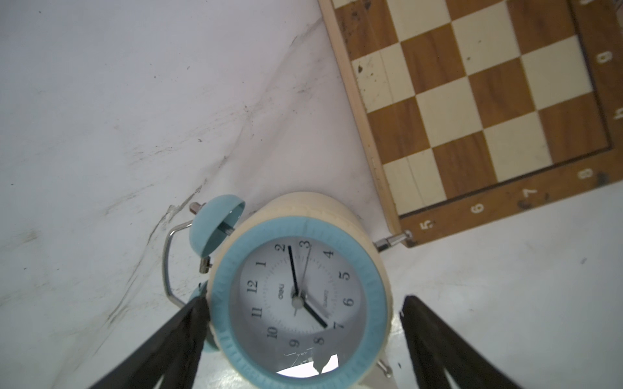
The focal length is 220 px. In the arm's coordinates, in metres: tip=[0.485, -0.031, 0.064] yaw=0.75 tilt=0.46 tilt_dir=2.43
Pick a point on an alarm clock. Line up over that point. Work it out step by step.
Alarm clock: pixel (300, 295)
Spot straight below the gripper: (306, 302)
Error right in the image ~ -0.003 m
Error up in the image ~ 0.003 m
Image right, in the arm's axes = (cos(yaw), sin(yaw)) = (cos(0.75), sin(0.75)) = (0.732, 0.682)
Image up, in the arm's axes = (-sin(yaw), cos(yaw)) = (-0.682, 0.732)
Move = error right * image right + error up * image up = -0.003 * (0.732, 0.682) + 0.003 * (-0.682, 0.732) = (-0.004, 0.000) m
Goal = tip + move = (0.485, -0.031) + (-0.004, 0.000) = (0.481, -0.031) m
Length of the move = sqrt((-0.004)**2 + 0.000**2) = 0.004 m
Lined up before moving (within 0.02 m)? 0.004 < 0.02, so yes
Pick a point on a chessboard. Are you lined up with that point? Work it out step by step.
Chessboard: pixel (472, 101)
Spot straight below the gripper: (306, 302)
Error right in the image ~ 0.085 m
Error up in the image ~ 0.091 m
Image right, in the arm's axes = (cos(yaw), sin(yaw)) = (cos(0.75), sin(0.75)) = (0.732, 0.682)
Image up, in the arm's axes = (-sin(yaw), cos(yaw)) = (-0.682, 0.732)
Move = error right * image right + error up * image up = 0.085 * (0.732, 0.682) + 0.091 * (-0.682, 0.732) = (0.000, 0.125) m
Goal = tip + move = (0.485, -0.031) + (0.000, 0.125) = (0.485, 0.094) m
Length of the move = sqrt(0.000**2 + 0.125**2) = 0.125 m
Lined up (within 0.02 m)? 0.125 >= 0.02, so no
